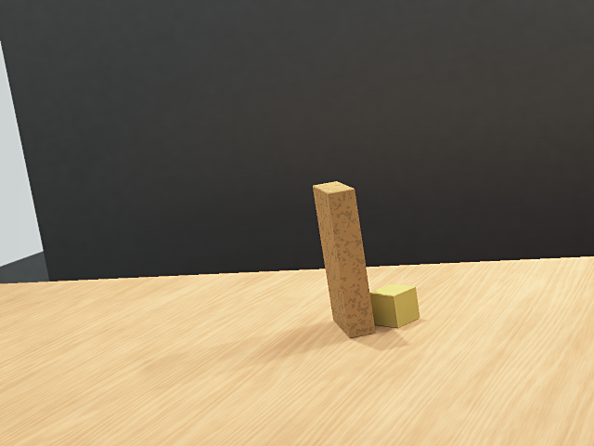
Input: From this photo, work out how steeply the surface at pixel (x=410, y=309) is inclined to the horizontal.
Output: About 90 deg
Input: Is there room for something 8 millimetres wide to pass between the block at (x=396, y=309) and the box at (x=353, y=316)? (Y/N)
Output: N
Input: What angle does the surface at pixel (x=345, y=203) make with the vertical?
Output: About 0 deg
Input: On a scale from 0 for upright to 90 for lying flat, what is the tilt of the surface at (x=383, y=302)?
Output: About 0 deg
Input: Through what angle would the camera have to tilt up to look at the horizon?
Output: About 9 deg
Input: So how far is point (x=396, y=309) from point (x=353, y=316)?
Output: About 39 millimetres
